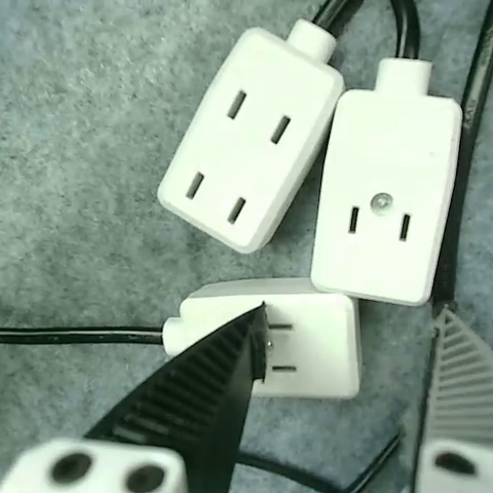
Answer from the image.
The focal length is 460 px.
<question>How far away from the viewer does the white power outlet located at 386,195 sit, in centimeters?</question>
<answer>10.5</answer>
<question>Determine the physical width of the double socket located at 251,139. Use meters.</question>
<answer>0.029</answer>
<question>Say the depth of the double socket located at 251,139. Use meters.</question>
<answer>0.105</answer>
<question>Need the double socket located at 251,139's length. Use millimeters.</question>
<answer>53</answer>
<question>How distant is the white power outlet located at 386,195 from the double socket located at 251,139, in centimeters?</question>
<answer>3.3</answer>
